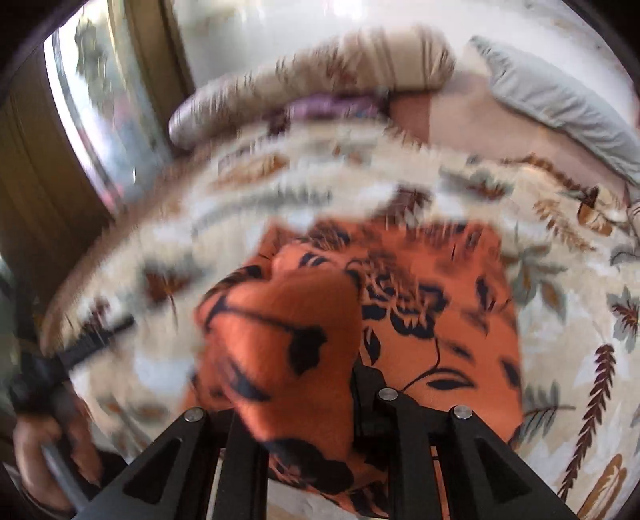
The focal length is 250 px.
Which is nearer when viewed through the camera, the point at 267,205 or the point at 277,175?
the point at 267,205

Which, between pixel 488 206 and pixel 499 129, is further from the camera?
pixel 499 129

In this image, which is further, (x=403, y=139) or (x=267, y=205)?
(x=403, y=139)

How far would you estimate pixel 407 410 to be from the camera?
6.8 centimetres

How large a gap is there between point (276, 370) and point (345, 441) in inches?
1.26

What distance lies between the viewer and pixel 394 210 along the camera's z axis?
32.4 centimetres

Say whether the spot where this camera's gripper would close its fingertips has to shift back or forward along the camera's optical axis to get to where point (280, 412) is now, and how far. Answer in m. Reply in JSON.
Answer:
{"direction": "back", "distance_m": 0.070}

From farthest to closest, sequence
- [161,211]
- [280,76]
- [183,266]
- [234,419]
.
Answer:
[161,211] > [280,76] > [183,266] > [234,419]

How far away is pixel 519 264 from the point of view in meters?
0.24

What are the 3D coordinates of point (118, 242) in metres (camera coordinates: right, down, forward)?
(-0.428, -0.082, 0.375)

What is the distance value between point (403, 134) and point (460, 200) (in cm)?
24.7

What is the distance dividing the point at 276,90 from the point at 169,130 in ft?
1.26

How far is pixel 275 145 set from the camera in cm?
48.6

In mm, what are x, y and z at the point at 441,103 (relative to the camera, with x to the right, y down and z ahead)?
(261, -395, 396)

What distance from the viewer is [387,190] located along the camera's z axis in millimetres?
354

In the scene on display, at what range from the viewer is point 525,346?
0.18m

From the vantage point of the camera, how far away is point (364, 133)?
46.3 cm

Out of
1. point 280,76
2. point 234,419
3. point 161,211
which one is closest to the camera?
point 234,419

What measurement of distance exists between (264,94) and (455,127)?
0.42 m

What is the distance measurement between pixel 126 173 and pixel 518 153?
1249mm

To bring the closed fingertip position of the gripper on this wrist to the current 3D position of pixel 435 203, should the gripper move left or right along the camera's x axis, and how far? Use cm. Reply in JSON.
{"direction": "right", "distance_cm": 16.4}

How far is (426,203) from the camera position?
1.079 feet

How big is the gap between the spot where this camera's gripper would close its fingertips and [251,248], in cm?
21.7

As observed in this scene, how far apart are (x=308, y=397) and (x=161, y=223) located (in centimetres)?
46.4

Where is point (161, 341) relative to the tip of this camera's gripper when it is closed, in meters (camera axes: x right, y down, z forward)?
(-0.190, 0.033, 0.106)

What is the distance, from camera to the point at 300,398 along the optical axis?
63 millimetres

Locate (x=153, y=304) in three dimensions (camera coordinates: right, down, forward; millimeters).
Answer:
(-224, 30, 268)
